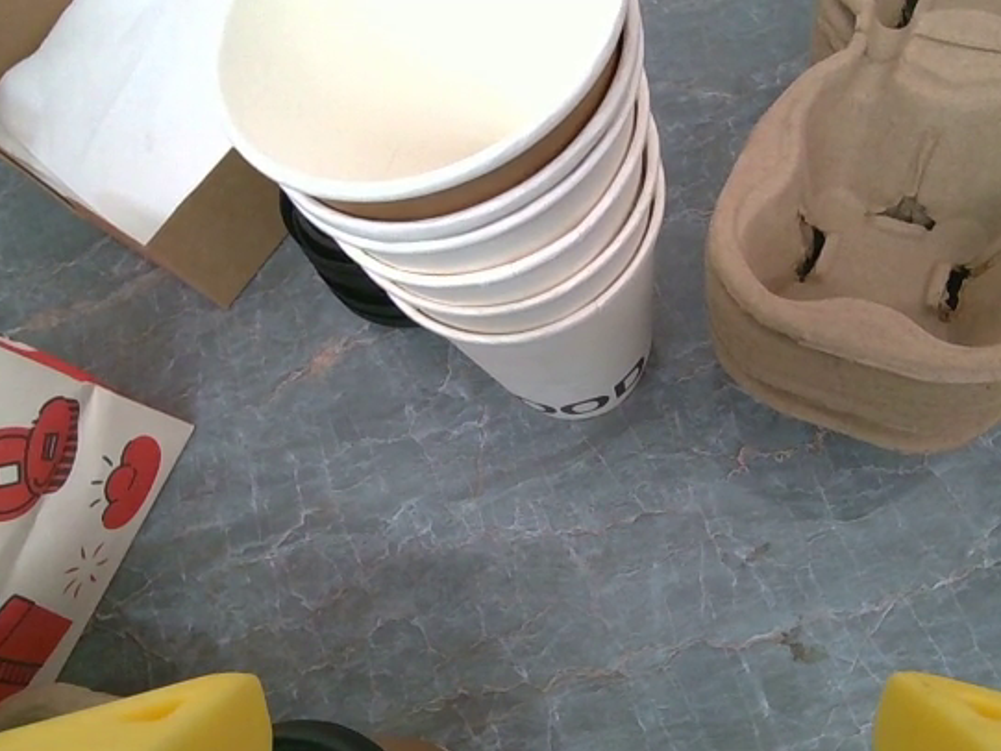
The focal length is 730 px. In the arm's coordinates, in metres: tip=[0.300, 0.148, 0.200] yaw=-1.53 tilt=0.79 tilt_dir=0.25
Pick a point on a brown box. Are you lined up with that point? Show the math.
Brown box: pixel (224, 232)
Where the gripper would land if it went straight down: (673, 684)
Offset right in the image ≈ -0.189 m
Offset up in the image ≈ 0.193 m
Image right, in the arm's axes = (cos(yaw), sin(yaw)) = (cos(-1.53), sin(-1.53)) = (0.041, -0.999)
Image up, in the arm's axes = (-sin(yaw), cos(yaw)) = (0.999, 0.041)
Move = offset right × image right + offset up × image up = -0.189 × (0.041, -0.999) + 0.193 × (0.999, 0.041) = (0.185, 0.197) m
Target = tip + move = (0.300, 0.148) + (0.185, 0.197) = (0.485, 0.345) m
Length of the move = √(0.185² + 0.197²) = 0.270 m
Lined up (within 0.02 m)? 0.270 ≥ 0.02, so no
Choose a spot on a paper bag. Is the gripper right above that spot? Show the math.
Paper bag: pixel (73, 459)
Where the gripper would land if it went straight down: (673, 684)
Offset right in the image ≈ -0.214 m
Offset up in the image ≈ 0.079 m
Image right, in the arm's axes = (cos(yaw), sin(yaw)) = (cos(-1.53), sin(-1.53)) = (0.041, -0.999)
Image up, in the arm's axes = (-sin(yaw), cos(yaw)) = (0.999, 0.041)
Move = offset right × image right + offset up × image up = -0.214 × (0.041, -0.999) + 0.079 × (0.999, 0.041) = (0.070, 0.217) m
Target = tip + move = (0.300, 0.148) + (0.070, 0.217) = (0.370, 0.365) m
Length of the move = √(0.070² + 0.217²) = 0.228 m
Lined up (within 0.02 m)? 0.228 ≥ 0.02, so no
